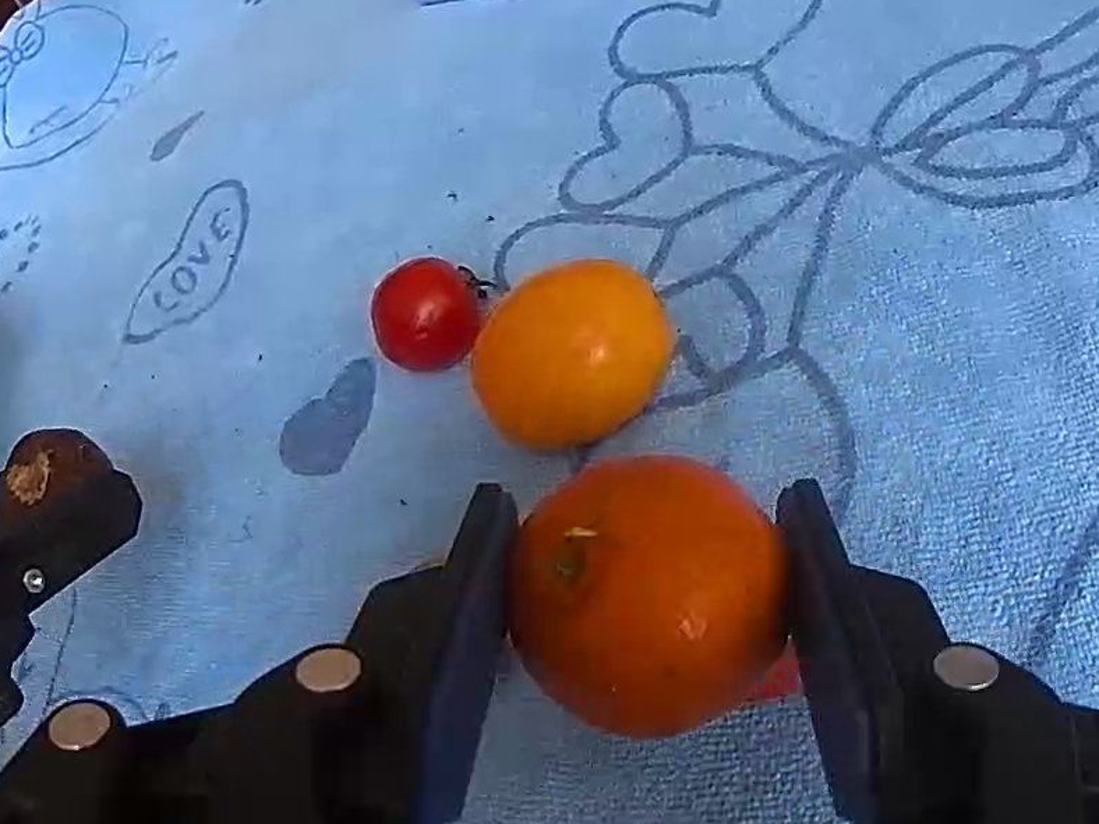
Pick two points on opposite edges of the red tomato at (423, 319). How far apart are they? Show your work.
Physical size ≈ 3.0 cm
Edge pixels: (410, 372), (439, 257)
Apparent size = √((439 - 410)² + (372 - 257)²) = 119 px
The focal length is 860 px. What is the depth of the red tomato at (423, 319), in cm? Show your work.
Distance from the camera = focal length · physical size / apparent size = 860 · 3.0 / 119 = 21.7 cm
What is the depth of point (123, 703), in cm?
17.8
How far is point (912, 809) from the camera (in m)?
0.06
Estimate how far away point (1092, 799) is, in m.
0.06
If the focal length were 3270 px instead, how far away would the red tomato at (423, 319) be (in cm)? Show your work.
Distance from the camera = focal length · physical size / apparent size = 3270 · 3.0 / 119 = 82.4 cm
